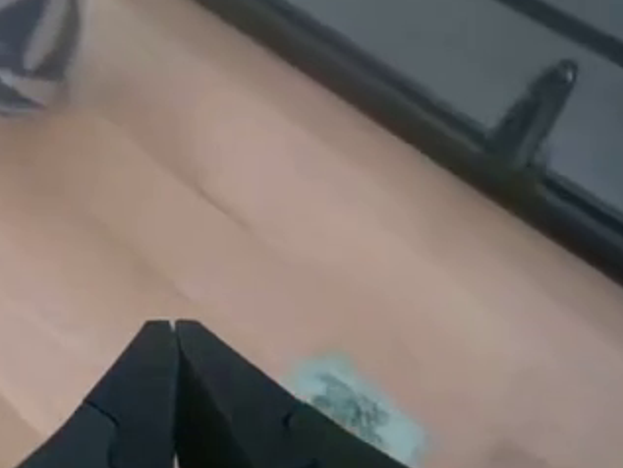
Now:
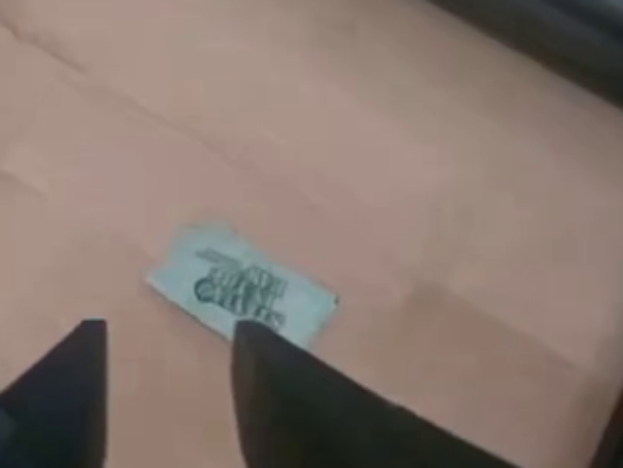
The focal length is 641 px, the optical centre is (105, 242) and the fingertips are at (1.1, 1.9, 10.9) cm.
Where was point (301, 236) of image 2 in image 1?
[403, 381]
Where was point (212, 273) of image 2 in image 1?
[328, 393]
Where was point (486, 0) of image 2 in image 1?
[571, 227]
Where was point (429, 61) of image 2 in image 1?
[518, 265]
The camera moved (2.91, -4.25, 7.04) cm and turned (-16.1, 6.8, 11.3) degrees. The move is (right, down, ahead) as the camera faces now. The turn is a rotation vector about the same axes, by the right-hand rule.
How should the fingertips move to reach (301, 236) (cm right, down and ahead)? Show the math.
Same point in image 1: (403, 381)
Lens distortion: small
Corrected for the turn = (403, 381) rotated by (16.1, -6.8, -11.3) degrees = (316, 147)
Parallax in y = 147 - 236 = -89 px
Pixels from centre = 147 - 242 = -95 px
Depth = (focal length * move down - pixels from centre * move ahead) / parallax = (641 * (-4.25) - (-95) * 7.04) / (-89) = (-2724.25 - (-668.8)) / (-89) = -2055.45 / (-89) = 23.1 cm
Right of the camera = (x - centre x) * depth / focal length = (301 - 105) * 23.1 / 641 = 7.1 cm
Down from the camera = (y - centre y) * depth / focal length = (236 - 242) * 23.1 / 641 = -0.2 cm
Offset = (right, down, depth) - fingertips = (7.1, -0.2, 23.1) - (1.1, 1.9, 10.9) = (6.0, -2.1, 12.2) cm
Between the fingers? no
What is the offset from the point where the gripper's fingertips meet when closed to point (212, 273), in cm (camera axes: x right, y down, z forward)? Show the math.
Same point in image 1: (328, 393)
Lens distortion: small
Corrected for the turn = (328, 393) rotated by (16.1, -6.8, -11.3) degrees = (249, 172)
Parallax in y = 172 - 273 = -101 px
Pixels from centre = 172 - 242 = -70 px
Depth = (focal length * move down - pixels from centre * move ahead) / parallax = (641 * (-4.25) - (-70) * 7.04) / (-101) = (-2724.25 - (-492.8)) / (-101) = -2231.45 / (-101) = 22.1 cm
Right of the camera = (x - centre x) * depth / focal length = (212 - 105) * 22.1 / 641 = 3.7 cm
Down from the camera = (y - centre y) * depth / focal length = (273 - 242) * 22.1 / 641 = 1.1 cm
Offset = (right, down, depth) - fingertips = (3.7, 1.1, 22.1) - (1.1, 1.9, 10.9) = (2.6, -0.8, 11.2) cm
Between the fingers? no
